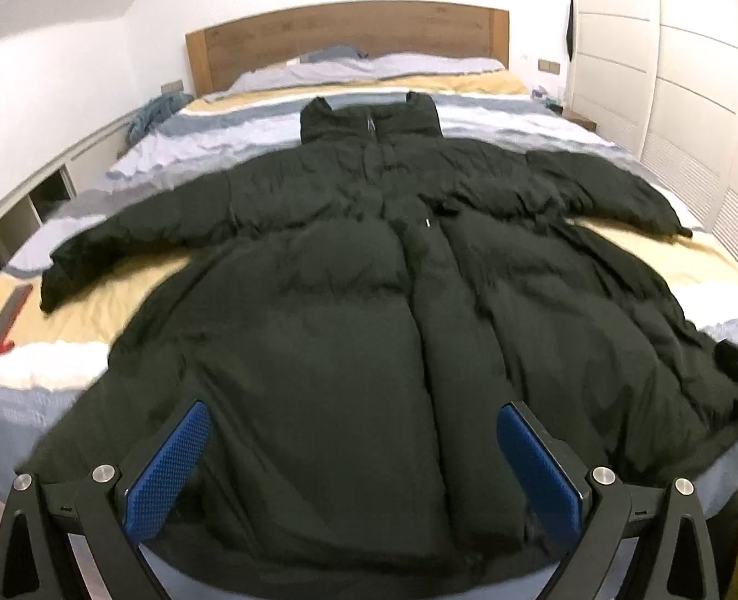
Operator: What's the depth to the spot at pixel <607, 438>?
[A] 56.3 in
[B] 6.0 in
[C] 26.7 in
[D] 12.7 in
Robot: B
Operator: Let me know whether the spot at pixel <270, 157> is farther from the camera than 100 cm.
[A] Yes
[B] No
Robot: B
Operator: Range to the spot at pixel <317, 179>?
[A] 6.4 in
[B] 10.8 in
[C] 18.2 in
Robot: C
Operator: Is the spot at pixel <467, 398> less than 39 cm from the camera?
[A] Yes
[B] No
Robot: A
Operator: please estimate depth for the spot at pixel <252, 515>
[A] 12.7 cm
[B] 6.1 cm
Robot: A
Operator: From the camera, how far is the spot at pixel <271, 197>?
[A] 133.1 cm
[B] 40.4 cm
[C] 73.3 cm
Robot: B
